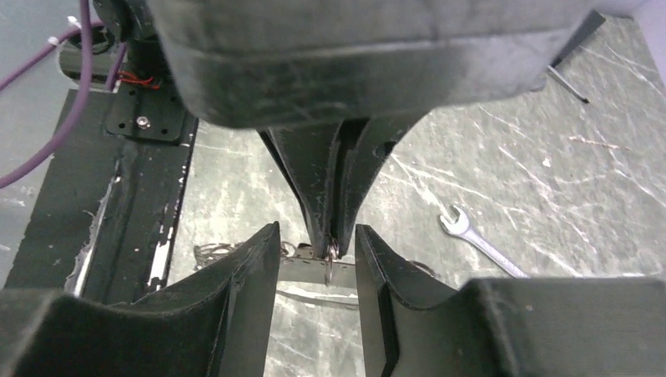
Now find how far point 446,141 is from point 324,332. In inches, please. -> 10.5 inches
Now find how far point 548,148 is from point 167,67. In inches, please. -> 18.8 inches
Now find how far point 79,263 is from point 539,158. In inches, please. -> 20.6 inches
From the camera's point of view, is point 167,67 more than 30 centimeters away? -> yep
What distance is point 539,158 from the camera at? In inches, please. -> 18.5 inches
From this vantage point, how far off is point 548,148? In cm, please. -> 48.1 centimeters
